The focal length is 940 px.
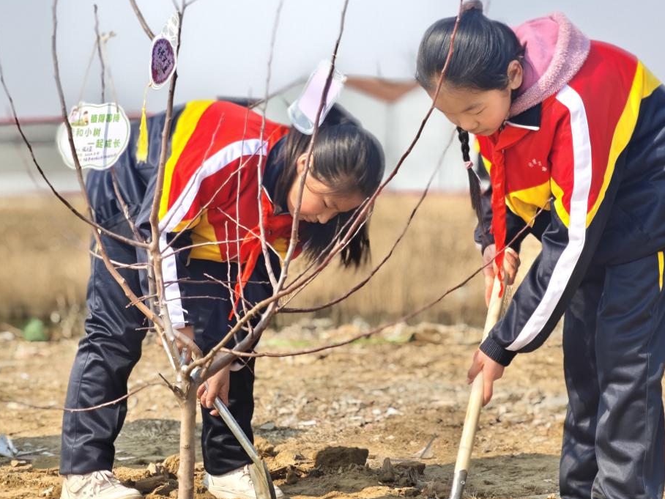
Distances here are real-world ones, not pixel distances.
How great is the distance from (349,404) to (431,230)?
7516 mm

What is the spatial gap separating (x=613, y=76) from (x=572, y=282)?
59 cm

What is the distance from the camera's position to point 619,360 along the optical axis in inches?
109

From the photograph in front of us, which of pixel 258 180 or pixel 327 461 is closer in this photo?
pixel 258 180

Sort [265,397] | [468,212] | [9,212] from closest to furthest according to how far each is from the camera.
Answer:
[265,397]
[468,212]
[9,212]

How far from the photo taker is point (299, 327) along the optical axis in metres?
8.88

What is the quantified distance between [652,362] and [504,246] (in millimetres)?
548

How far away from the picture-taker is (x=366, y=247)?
11.0 ft

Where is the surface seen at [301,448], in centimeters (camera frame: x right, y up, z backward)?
(-15, -95, -448)

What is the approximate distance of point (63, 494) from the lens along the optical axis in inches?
132

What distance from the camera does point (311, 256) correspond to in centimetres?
330

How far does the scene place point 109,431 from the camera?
3343 mm

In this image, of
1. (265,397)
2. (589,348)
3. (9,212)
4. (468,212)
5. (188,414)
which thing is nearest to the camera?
(188,414)

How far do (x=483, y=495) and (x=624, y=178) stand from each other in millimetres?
1539

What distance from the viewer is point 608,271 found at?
281 cm

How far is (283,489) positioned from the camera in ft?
12.1

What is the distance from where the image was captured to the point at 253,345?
2603 mm

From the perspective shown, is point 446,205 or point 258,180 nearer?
point 258,180

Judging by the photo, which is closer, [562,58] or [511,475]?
[562,58]

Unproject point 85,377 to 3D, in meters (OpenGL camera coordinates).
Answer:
(-0.89, -0.46, -3.36)

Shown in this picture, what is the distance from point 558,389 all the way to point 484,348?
335cm

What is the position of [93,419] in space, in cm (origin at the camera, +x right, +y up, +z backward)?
(-86, -61, -333)

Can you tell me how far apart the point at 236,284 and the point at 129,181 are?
53 cm
